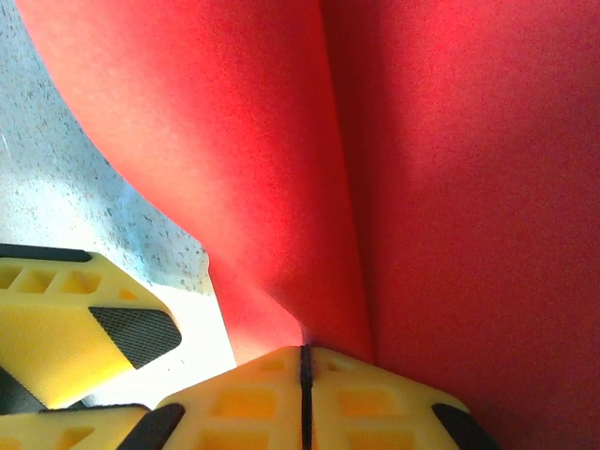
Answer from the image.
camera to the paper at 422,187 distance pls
~5.7 cm
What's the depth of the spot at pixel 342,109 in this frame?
~6.3 cm
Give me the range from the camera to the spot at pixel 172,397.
~6.6 cm
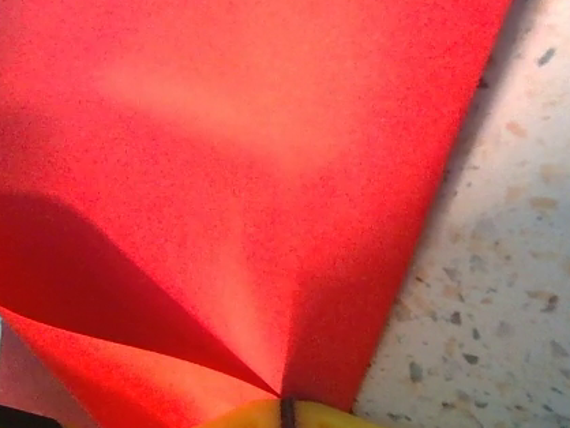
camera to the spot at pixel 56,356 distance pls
~12.3 cm
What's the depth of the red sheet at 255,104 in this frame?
~7.8 cm
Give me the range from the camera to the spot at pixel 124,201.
~10.1 cm
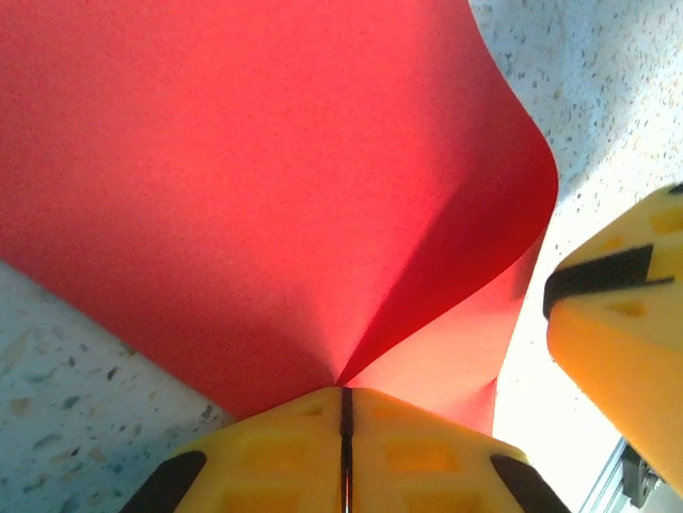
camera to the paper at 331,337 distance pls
~8.8 cm
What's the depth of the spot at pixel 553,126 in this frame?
~12.9 cm
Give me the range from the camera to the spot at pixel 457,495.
~5.7 cm
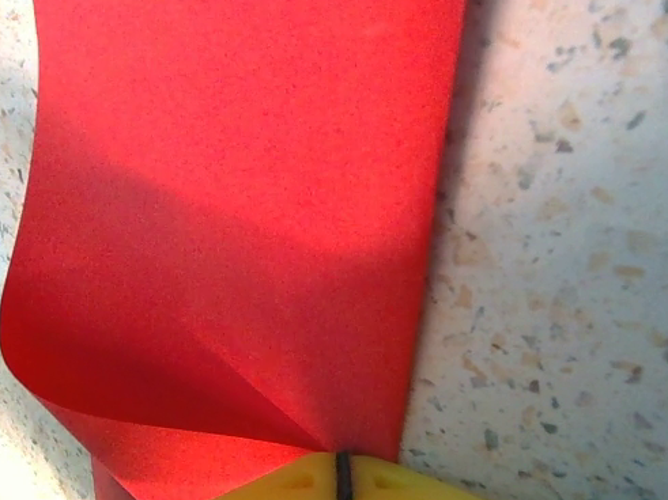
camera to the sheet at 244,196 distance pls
~8.4 cm
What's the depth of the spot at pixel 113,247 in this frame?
~11.0 cm
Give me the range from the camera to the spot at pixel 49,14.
~10.4 cm
